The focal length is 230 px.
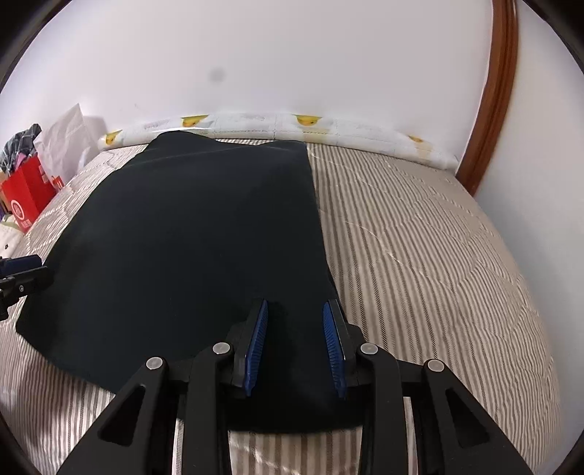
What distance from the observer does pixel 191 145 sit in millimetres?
269

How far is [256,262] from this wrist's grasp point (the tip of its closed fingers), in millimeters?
37

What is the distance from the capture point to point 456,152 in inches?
16.54

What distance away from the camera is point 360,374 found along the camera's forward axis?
0.223ft

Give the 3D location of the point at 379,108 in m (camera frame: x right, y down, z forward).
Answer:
(0.176, -0.294, 0.384)

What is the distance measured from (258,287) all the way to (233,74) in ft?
1.47

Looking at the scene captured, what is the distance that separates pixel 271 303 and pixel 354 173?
278 millimetres

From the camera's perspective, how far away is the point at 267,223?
0.483 ft

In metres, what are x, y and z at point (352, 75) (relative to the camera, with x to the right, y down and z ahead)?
(0.115, -0.344, 0.342)

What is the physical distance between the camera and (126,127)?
385mm

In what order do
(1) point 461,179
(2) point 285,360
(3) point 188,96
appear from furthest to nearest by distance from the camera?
(1) point 461,179 → (3) point 188,96 → (2) point 285,360

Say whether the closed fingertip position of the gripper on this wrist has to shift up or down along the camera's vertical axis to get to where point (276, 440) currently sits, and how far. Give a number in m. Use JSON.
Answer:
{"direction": "down", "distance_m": 0.079}

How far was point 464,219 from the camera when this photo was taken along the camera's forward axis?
281mm

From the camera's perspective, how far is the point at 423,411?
51 millimetres

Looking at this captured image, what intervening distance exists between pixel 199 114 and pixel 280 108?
183 millimetres

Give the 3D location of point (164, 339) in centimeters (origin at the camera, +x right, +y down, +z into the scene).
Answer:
(-6.7, 4.7, 9.5)

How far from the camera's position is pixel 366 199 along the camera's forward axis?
0.28 metres

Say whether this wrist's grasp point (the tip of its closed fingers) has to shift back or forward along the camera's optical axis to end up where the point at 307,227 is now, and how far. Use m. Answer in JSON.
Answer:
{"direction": "forward", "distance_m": 0.023}

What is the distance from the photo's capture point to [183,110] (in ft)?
1.29

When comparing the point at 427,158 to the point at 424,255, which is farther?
the point at 427,158

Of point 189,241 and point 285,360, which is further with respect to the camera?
point 189,241

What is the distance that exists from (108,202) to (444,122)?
619mm

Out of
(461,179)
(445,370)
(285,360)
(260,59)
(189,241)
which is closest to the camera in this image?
(445,370)

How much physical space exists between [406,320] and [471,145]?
51.7 centimetres

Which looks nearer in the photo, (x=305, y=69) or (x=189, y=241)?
(x=189, y=241)

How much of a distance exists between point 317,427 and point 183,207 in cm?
16.3

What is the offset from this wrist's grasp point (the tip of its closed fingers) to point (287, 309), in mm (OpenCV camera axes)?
(-5, -5, -15)
